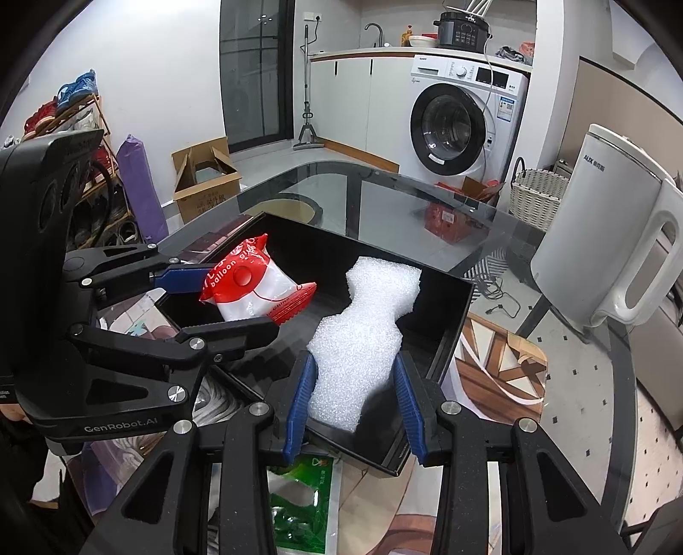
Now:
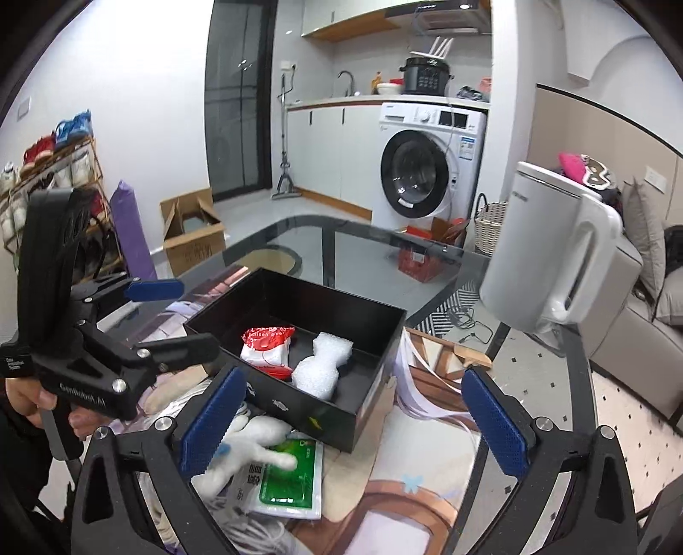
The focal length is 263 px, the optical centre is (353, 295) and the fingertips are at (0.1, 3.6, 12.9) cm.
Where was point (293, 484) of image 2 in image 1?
[303, 518]
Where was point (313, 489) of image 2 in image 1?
[328, 524]
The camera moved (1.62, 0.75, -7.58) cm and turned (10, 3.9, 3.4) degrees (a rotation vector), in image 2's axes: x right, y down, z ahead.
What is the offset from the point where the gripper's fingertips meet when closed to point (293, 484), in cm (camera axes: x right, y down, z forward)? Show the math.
In image 1: (303, 518)
Lens distortion: too large to triangulate
Depth ~ 15.8 cm
Right of the camera ~ -4.7 cm
Down from the camera ~ 14.4 cm
Offset = (right, down, depth) - fingertips = (-4.7, 14.4, 15.8) - (0.1, 3.6, 12.9) = (-4.8, 10.8, 2.9) cm
Between the fingers? no
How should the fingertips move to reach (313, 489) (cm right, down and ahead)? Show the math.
In image 1: (328, 524)
Lens distortion: too large to triangulate
Depth ~ 15.6 cm
Right of the camera ~ -3.0 cm
Down from the camera ~ 14.6 cm
Offset = (right, down, depth) - fingertips = (-3.0, 14.6, 15.6) - (0.1, 3.6, 12.9) = (-3.1, 11.0, 2.7) cm
Between the fingers? no
